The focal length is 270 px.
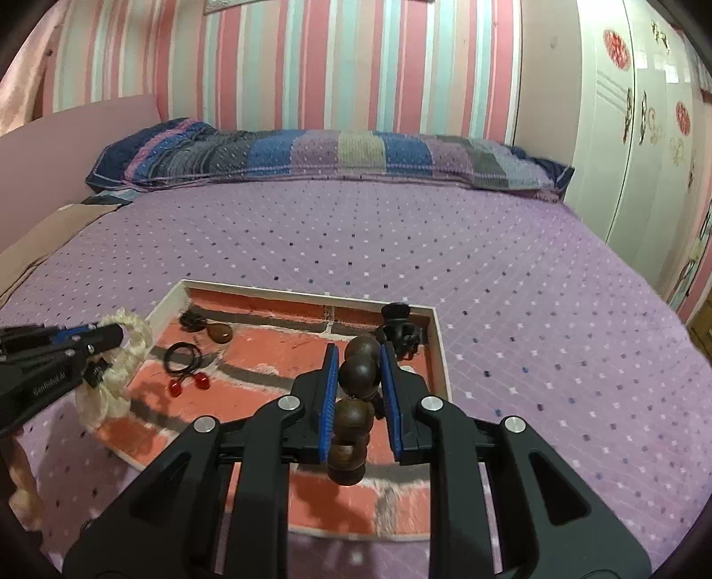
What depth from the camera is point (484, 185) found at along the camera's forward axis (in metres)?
0.90

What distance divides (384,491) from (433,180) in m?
0.92

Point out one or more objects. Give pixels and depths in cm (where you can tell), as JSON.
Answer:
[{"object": "striped pillow", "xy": [312, 155], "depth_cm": 86.6}, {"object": "scrunchie", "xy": [129, 352], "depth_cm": 12.7}, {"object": "hair tie", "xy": [183, 356]}, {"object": "pendant", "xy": [220, 333], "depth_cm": 28.4}]

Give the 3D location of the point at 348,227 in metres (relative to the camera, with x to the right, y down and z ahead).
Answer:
(-0.015, -0.113, 0.551)

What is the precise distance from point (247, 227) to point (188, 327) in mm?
307

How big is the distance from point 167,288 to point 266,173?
0.64m

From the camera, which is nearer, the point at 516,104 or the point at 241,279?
the point at 241,279

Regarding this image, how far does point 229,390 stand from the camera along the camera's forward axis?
23.5cm

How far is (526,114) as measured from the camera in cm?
109.7

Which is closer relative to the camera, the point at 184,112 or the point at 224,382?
the point at 224,382

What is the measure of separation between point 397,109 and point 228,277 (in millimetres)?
1367

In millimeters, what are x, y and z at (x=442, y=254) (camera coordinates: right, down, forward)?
(156, -51, 474)

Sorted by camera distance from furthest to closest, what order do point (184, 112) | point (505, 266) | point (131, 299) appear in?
1. point (184, 112)
2. point (505, 266)
3. point (131, 299)

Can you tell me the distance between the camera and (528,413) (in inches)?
8.54

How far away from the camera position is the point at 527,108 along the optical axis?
42.24 inches

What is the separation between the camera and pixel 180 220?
600 mm

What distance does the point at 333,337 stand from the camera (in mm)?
306

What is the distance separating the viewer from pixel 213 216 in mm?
603
